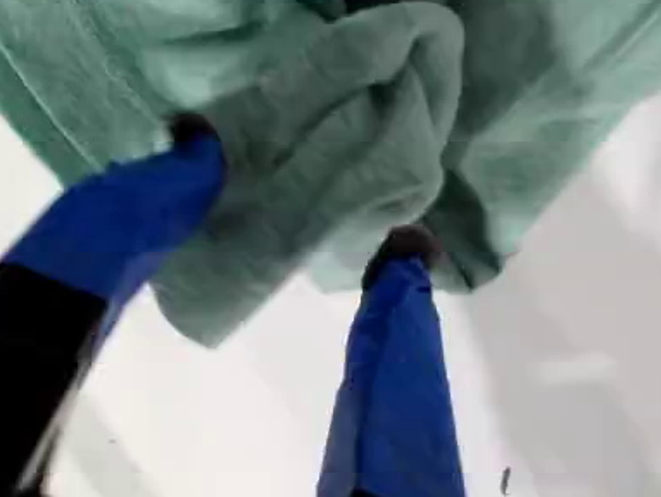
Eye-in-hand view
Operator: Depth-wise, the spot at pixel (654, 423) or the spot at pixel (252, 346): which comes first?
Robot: The spot at pixel (654, 423)
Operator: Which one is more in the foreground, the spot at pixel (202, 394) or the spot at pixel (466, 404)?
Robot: The spot at pixel (466, 404)
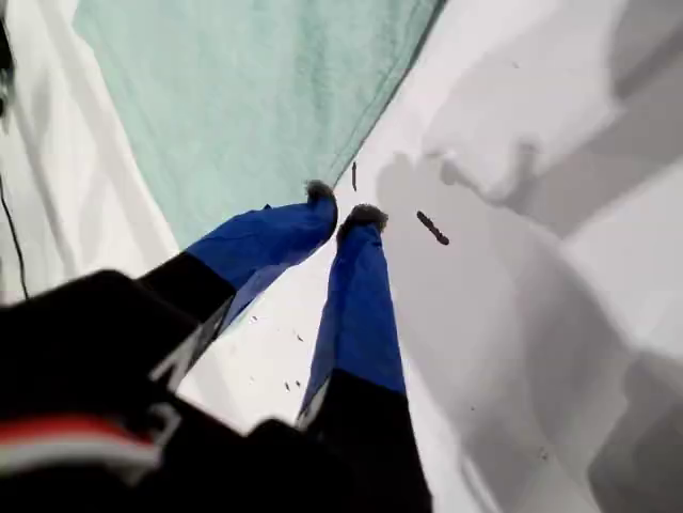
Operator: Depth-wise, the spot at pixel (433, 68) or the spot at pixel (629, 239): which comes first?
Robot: The spot at pixel (629, 239)
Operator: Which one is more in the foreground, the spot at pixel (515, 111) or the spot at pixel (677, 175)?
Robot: The spot at pixel (677, 175)
